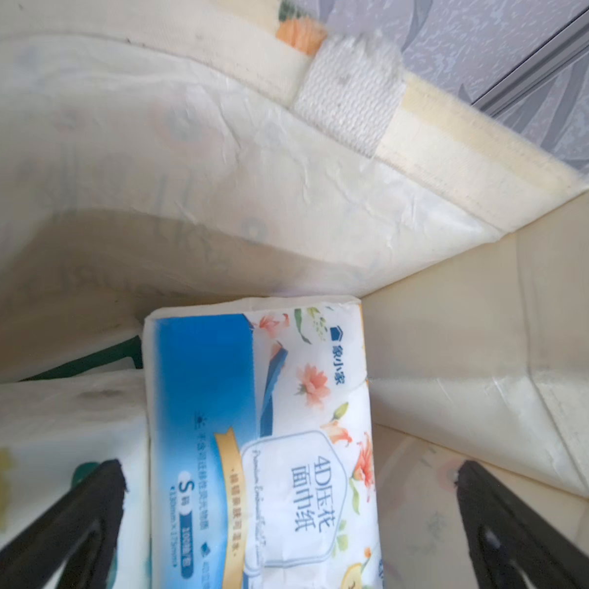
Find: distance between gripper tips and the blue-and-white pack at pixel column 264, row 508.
3.7 cm
